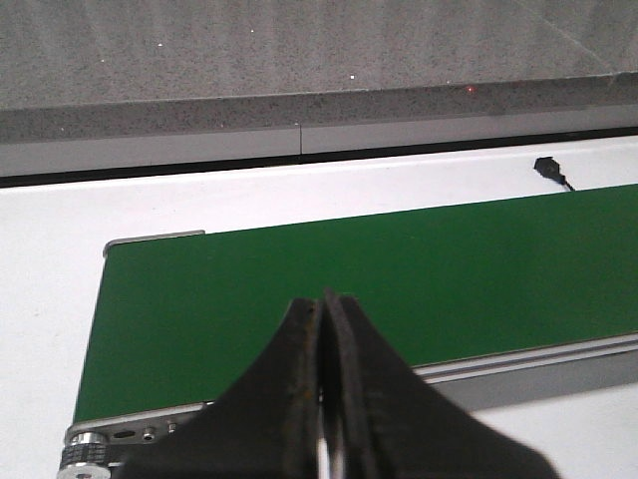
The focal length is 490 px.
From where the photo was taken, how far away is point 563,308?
0.353 m

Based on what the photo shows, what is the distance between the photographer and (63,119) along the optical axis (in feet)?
1.712

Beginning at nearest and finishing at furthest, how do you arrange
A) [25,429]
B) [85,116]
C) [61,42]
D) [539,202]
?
1. [25,429]
2. [539,202]
3. [85,116]
4. [61,42]

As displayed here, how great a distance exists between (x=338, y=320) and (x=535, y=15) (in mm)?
696

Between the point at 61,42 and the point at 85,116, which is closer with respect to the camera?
the point at 85,116

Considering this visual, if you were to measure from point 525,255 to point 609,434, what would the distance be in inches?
5.43

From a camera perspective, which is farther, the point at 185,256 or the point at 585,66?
the point at 585,66

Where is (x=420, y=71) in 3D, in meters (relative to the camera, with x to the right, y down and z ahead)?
(0.119, -0.173, 0.582)

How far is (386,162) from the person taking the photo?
0.608 metres

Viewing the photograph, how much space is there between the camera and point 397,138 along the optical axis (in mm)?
610

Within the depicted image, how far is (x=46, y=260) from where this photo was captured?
0.475 meters

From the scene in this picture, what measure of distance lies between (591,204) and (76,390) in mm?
455

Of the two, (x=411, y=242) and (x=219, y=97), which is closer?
(x=411, y=242)

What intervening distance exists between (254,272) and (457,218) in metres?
0.182

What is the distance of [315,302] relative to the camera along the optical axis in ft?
0.376

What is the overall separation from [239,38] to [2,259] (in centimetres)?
34.9

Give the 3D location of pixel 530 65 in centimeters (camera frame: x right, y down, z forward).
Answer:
(25.5, -18.4, 59.6)

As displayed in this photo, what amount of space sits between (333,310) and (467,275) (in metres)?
0.291

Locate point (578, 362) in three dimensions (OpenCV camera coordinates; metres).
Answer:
(0.181, 0.101, 0.344)

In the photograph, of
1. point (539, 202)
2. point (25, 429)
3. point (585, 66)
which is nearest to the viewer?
point (25, 429)

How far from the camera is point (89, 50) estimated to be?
0.578 metres

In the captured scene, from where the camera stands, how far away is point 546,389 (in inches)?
14.98

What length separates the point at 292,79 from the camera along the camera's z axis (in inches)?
22.18
